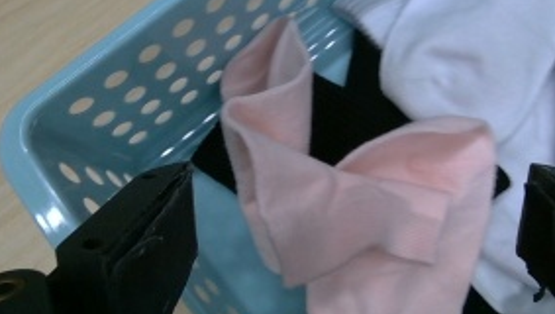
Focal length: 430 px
camera depth of the spot at (248, 48) (centimetres)	19.8
estimated 3D distance, the pink sock located at (365, 224) to the basket located at (100, 97) (centimetres)	10.7
the spot at (499, 311) distance from lens (centimetres)	18.9
estimated depth of the black garment located at (344, 110) (centimetres)	20.5
viewer distance to the pink sock located at (365, 224) (centimetres)	15.8
the spot at (150, 124) compared to the basket located at (100, 97), nearer	basket located at (100, 97)
